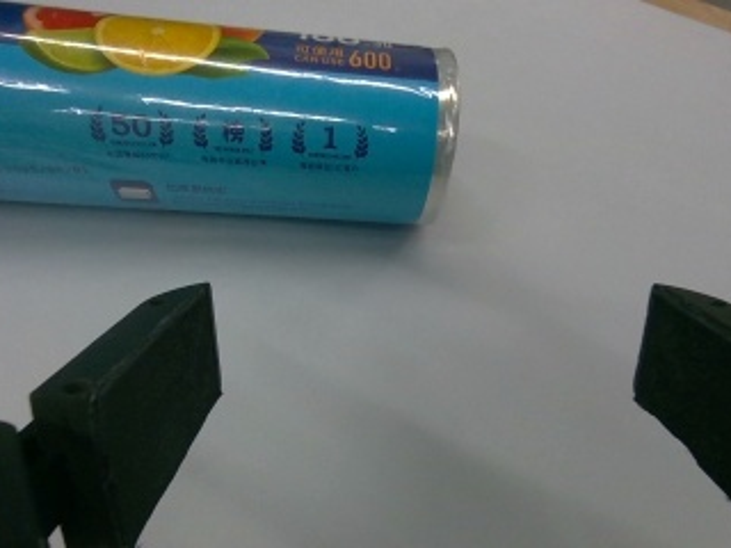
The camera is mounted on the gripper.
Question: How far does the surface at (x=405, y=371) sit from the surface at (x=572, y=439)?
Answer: approximately 0.053 meters

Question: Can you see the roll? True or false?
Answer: true

